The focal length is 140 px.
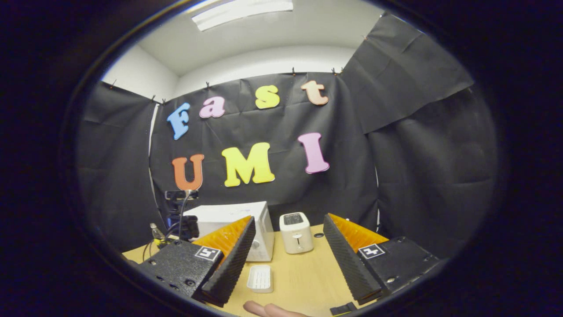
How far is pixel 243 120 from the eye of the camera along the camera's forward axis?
0.98m

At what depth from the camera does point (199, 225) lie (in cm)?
42.1

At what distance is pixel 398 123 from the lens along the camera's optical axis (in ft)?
1.90

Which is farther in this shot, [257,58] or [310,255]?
[257,58]

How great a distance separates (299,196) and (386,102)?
35.34 inches

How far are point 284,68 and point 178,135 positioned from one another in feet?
3.85

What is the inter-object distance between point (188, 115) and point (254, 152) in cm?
73.3

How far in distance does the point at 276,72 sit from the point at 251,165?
3.217ft

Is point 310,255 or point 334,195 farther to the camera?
point 334,195

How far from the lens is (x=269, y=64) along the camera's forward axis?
3.593ft

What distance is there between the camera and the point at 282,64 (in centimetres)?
108.6

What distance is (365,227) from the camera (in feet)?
2.81

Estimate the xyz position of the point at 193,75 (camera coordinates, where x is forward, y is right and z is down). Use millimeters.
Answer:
(1369, -1294, -1431)

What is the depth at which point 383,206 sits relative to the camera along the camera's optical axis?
0.78 m

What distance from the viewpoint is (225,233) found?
0.10 meters

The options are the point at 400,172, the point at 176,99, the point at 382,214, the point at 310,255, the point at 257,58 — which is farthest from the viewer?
the point at 257,58

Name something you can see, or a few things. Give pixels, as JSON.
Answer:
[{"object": "small white tray", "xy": [260, 278]}]

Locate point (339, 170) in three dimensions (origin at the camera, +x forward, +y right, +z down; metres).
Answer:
(0.922, 0.403, 0.068)
